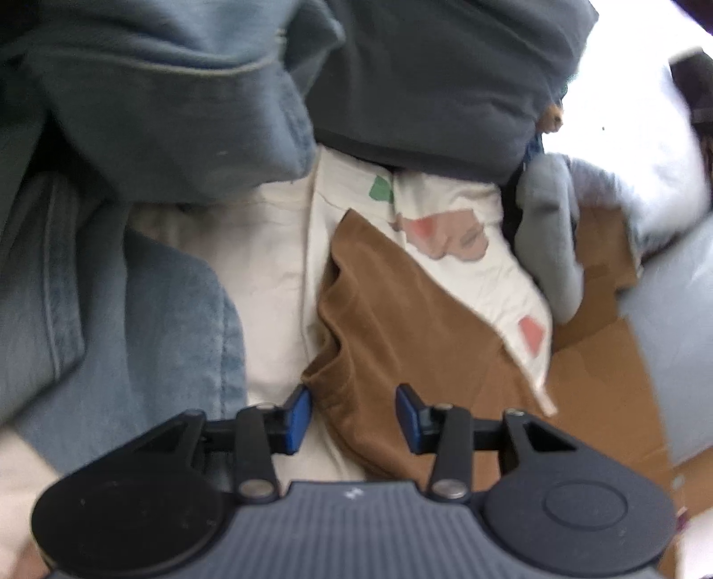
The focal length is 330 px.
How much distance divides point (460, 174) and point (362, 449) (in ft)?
1.235

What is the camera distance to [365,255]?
25.2 centimetres

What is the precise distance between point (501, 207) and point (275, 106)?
470mm

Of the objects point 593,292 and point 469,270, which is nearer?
point 469,270

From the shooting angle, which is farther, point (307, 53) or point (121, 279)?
point (307, 53)

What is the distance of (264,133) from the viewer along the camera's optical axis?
0.106 metres

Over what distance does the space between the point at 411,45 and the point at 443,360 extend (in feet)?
1.002

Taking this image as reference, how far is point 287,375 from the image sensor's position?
6.75 inches

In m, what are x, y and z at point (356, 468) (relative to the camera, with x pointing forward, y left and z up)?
(0.164, -0.002, -0.085)

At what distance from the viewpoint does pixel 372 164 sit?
378mm

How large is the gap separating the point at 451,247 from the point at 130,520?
389mm

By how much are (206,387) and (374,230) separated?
0.192m

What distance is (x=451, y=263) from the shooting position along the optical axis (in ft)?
1.209

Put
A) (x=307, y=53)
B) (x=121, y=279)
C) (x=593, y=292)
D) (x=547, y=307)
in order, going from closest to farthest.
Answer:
(x=121, y=279) → (x=307, y=53) → (x=547, y=307) → (x=593, y=292)

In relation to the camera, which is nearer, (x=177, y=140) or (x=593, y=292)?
(x=177, y=140)

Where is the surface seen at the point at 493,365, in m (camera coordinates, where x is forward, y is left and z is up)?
(0.316, -0.148, -0.054)

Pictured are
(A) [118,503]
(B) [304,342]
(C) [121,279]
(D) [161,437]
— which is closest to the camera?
(A) [118,503]

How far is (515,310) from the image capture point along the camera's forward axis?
1.266 ft

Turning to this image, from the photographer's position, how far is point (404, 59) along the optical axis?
25.0 cm

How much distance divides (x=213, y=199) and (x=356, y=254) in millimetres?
119

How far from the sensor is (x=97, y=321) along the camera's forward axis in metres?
0.093

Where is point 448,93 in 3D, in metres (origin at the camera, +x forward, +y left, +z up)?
(0.296, -0.109, 0.248)

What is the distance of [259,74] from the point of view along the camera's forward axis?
75 millimetres
